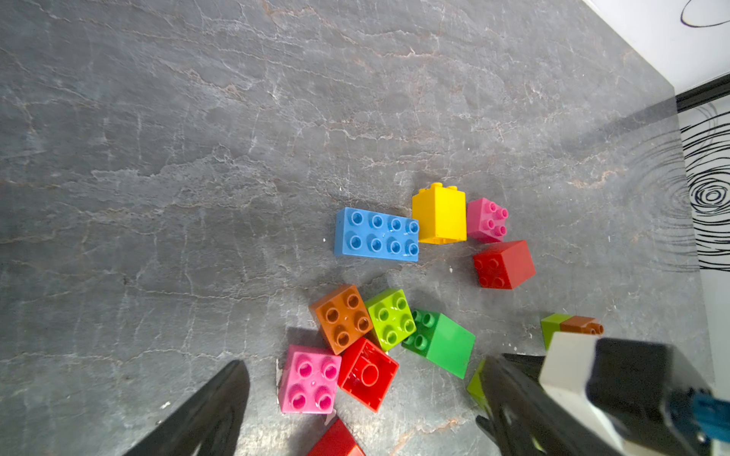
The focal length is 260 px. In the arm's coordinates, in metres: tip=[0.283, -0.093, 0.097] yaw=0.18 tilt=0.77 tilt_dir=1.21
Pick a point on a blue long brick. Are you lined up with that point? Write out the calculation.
Blue long brick: at (377, 234)
Spot straight below the gripper: (303, 330)
Gap right in the picture ≈ 0.047 m
Gap up in the picture ≈ 0.062 m
Picture right, in the arm's axes = (cos(yaw), sin(yaw)) = (cos(0.18), sin(0.18)) = (0.984, 0.179)
Picture up, in the arm's axes = (-sin(yaw), cos(yaw)) = (-0.179, 0.984)
Move = gap right · picture right + gap up · picture up = 0.047 · (0.984, 0.179) + 0.062 · (-0.179, 0.984) = (0.035, 0.069) m
Target = tip + move = (0.283, -0.093) + (0.035, 0.069) = (0.318, -0.024) m
Distance to move = √(0.035² + 0.069²) = 0.077 m
Lined up (within 0.02 m)? 0.077 ≥ 0.02, so no
